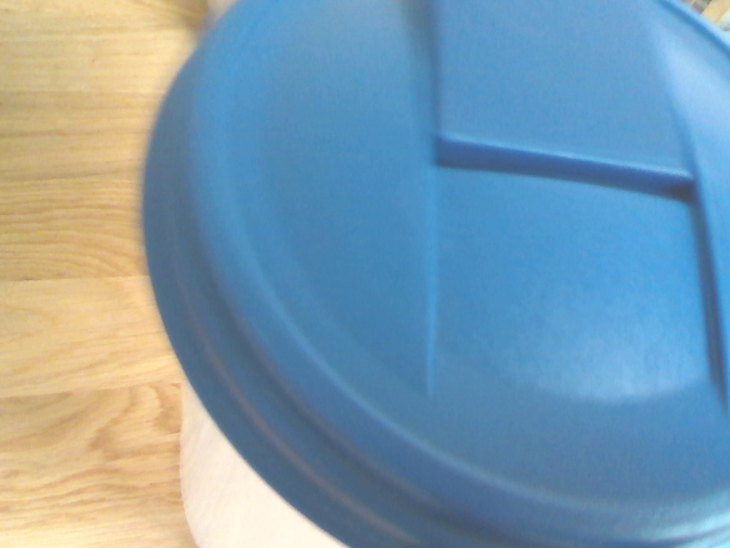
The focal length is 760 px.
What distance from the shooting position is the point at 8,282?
0.319 meters

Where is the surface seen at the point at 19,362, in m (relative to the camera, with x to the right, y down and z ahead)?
(-0.138, 0.035, 0.306)

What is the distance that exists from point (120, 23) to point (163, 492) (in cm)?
23.6

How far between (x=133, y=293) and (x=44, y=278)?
0.036m

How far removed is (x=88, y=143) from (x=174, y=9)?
0.095 m

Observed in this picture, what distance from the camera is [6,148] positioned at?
344 millimetres

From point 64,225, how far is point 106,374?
2.82 inches

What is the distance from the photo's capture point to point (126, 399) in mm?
309

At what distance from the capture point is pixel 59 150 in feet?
1.150

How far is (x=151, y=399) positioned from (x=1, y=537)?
7.1 centimetres

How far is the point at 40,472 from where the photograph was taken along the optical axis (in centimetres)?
29.1

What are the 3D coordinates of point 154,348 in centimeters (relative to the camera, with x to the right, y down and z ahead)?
(-8.9, 3.1, 32.1)

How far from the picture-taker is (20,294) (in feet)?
1.043

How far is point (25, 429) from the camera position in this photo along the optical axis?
296 mm

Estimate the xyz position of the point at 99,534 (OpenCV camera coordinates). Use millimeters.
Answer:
(-99, 97, 286)

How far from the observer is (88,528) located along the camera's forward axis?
286 mm

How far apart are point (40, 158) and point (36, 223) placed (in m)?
0.034

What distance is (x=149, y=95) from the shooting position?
375mm
